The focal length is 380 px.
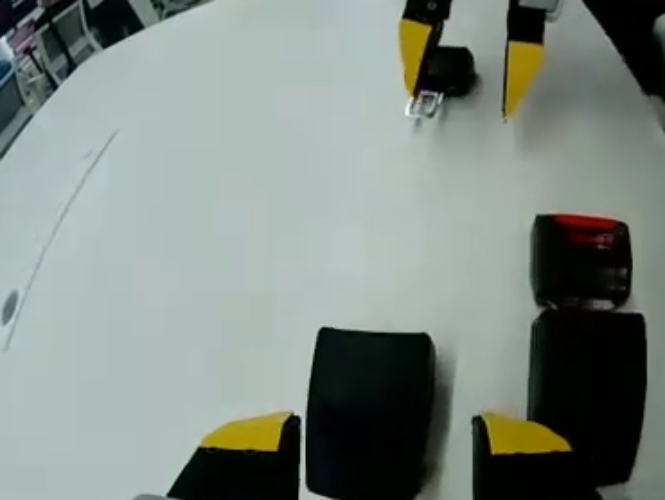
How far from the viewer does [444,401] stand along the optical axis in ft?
0.516

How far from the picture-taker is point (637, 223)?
0.167 m

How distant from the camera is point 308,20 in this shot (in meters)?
0.416

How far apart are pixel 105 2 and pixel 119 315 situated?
2.797m

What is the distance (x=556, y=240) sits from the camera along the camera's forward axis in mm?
150

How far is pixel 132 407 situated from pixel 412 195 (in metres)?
0.218

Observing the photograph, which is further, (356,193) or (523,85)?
(356,193)

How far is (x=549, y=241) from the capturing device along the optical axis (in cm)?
15.3

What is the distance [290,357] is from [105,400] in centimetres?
13.9

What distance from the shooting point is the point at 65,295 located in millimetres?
269

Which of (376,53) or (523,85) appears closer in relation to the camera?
(523,85)

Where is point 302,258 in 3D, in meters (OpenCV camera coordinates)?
(-0.017, 0.005, 0.220)

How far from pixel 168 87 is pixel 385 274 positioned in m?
0.388

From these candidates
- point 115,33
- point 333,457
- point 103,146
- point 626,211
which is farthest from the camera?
point 115,33

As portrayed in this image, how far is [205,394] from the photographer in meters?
0.191

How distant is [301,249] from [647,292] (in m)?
0.198

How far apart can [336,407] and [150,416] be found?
127mm

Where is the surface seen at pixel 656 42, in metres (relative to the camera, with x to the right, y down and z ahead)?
(0.589, -0.384, 0.430)

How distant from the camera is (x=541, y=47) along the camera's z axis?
168 millimetres

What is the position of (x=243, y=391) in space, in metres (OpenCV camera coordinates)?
(-0.048, 0.074, 0.187)

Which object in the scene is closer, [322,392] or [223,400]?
[322,392]

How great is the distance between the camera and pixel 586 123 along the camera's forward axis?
0.213m

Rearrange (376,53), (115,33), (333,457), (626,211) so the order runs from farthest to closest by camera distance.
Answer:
(115,33), (376,53), (626,211), (333,457)
